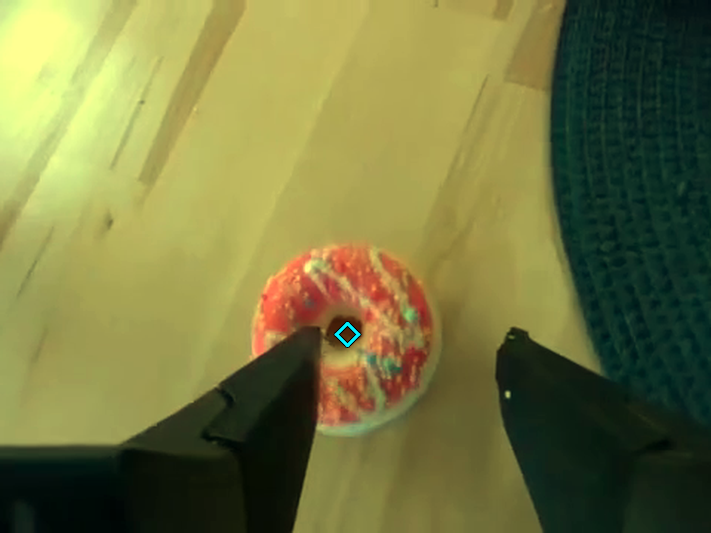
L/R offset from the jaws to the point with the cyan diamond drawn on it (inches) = left 0.7
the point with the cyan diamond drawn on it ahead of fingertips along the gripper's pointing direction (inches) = 0.7
